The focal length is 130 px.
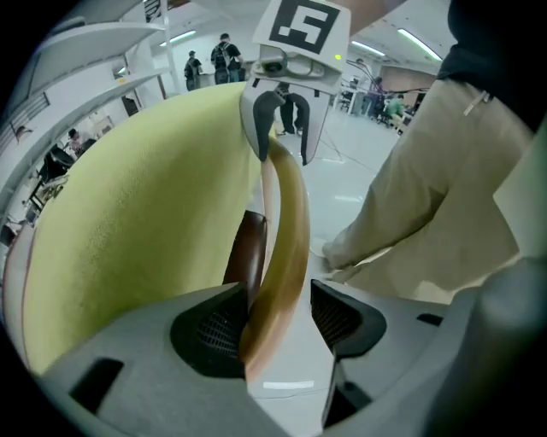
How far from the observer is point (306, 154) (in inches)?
6.20

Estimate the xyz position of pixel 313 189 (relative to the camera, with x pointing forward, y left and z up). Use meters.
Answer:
(1.180, -0.333, 0.287)

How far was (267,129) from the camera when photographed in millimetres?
159

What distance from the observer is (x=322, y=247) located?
0.795 m

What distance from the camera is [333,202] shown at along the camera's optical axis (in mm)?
1107

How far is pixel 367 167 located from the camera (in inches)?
55.70

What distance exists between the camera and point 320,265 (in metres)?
0.764

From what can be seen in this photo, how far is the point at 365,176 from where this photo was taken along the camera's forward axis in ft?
4.364

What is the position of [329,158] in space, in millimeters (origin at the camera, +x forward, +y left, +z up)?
(1432, -628, 747)

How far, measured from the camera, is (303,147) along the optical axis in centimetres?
15.3

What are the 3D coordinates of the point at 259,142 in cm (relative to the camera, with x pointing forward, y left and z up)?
(16.0, 2.5, 10.6)

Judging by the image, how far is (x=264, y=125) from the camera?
15.2 centimetres
